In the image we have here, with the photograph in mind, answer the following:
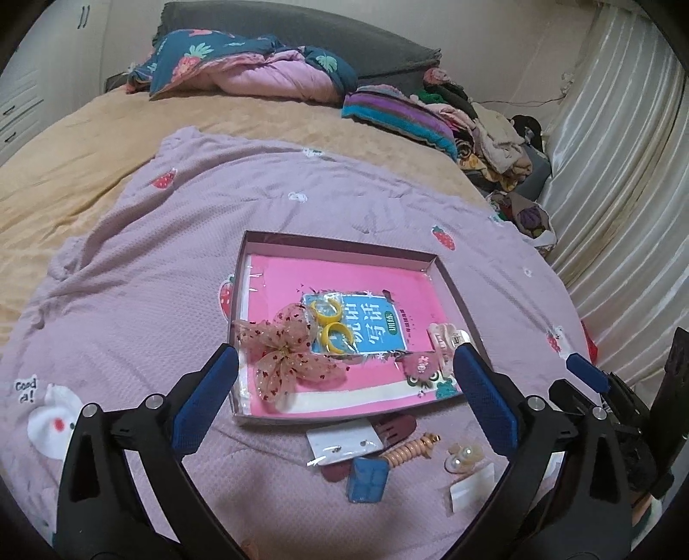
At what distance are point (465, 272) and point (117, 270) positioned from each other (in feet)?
1.85

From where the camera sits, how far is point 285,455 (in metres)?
0.19

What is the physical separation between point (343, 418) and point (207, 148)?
55.1 centimetres

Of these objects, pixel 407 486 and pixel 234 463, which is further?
pixel 407 486

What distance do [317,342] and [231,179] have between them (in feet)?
1.10

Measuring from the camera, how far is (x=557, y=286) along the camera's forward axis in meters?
0.57

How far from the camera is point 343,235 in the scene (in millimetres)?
424

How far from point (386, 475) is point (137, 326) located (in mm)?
286

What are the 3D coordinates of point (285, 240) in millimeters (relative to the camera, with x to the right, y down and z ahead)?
(-77, -45, 340)

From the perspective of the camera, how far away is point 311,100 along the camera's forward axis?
1.09 m

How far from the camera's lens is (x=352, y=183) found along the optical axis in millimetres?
557

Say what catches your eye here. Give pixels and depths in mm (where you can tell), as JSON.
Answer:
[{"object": "dark red hair clip", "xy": [396, 429], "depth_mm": 228}, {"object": "clear bag", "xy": [330, 323]}, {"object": "sheer pink bow", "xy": [284, 353], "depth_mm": 237}, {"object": "shallow box", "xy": [432, 296], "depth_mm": 403}, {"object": "earring card", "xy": [340, 446], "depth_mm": 198}]

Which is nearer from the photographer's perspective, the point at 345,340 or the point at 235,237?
the point at 345,340

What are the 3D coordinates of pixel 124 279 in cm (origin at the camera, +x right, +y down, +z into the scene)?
(-27.0, 0.5, 24.3)

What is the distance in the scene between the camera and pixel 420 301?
38.4cm

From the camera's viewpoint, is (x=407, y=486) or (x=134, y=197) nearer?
(x=407, y=486)

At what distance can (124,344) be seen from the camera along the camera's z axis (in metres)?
0.20

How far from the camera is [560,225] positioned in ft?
4.58
